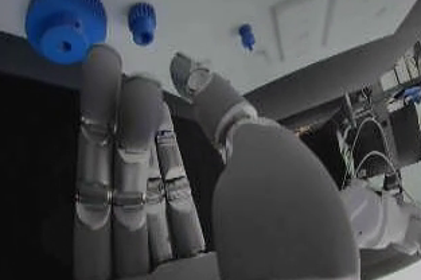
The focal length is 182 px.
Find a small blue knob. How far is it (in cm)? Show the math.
Pixel: (141, 23)
Opposite edges: (142, 3), (142, 45)
Size in pixels = 45 - 3 = 42 px
True size ~ 2.6 cm
Distance = focal length * true size / size in pixels = 182 * 2.6 / 42 = 11.3 cm
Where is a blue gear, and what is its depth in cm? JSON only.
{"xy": [63, 20], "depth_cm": 8.2}
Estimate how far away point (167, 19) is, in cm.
13.6
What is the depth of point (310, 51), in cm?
22.8
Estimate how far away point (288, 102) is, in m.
0.49
